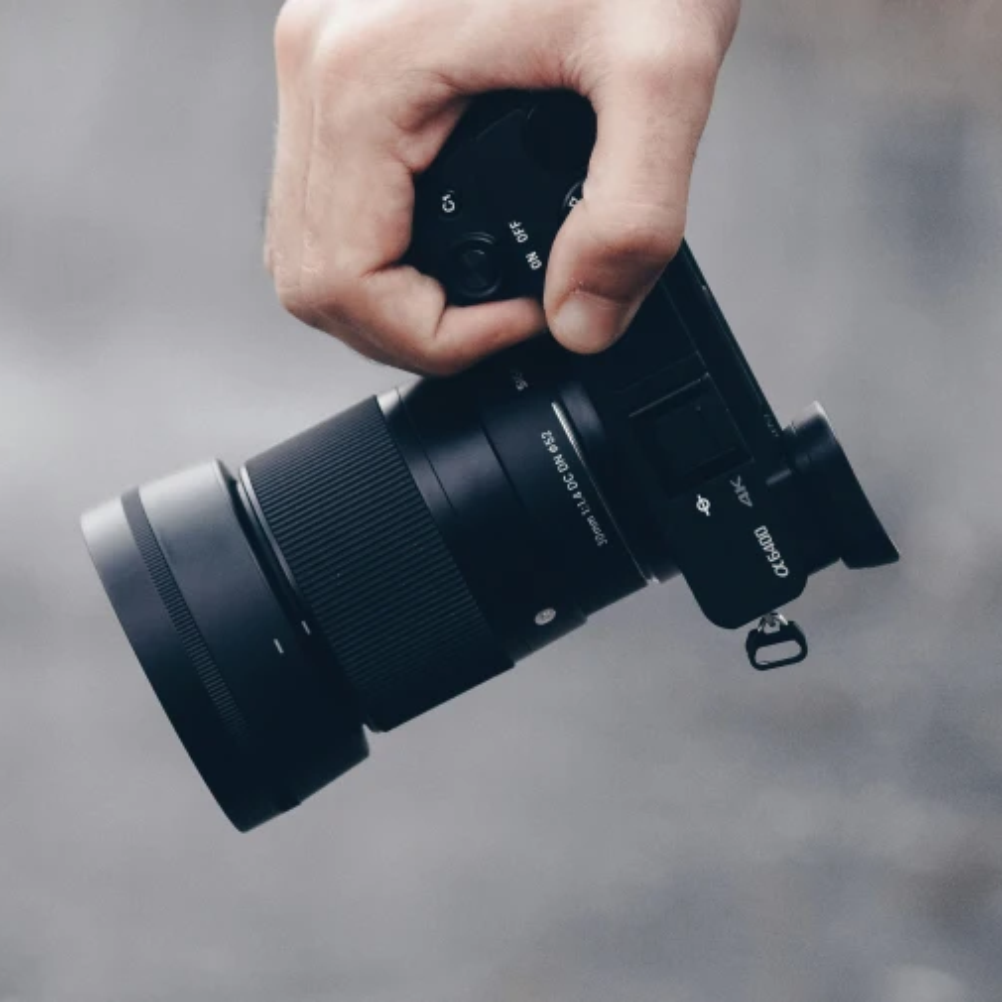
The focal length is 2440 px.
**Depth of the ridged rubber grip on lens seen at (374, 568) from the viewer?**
The distance between the lens and the ridged rubber grip on lens seen at (374, 568) is 51.9 cm.

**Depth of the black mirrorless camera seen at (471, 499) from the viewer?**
The distance between the lens and the black mirrorless camera seen at (471, 499) is 51.4 cm.

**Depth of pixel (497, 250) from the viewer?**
The distance between the lens and pixel (497, 250) is 48.8 cm.

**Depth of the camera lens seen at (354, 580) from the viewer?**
The distance between the lens and the camera lens seen at (354, 580) is 52.0 cm.

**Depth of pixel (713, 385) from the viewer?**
The distance between the lens and pixel (713, 385) is 50.0 cm.

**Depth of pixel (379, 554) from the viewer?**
The distance between the lens and pixel (379, 554) is 51.9 cm.

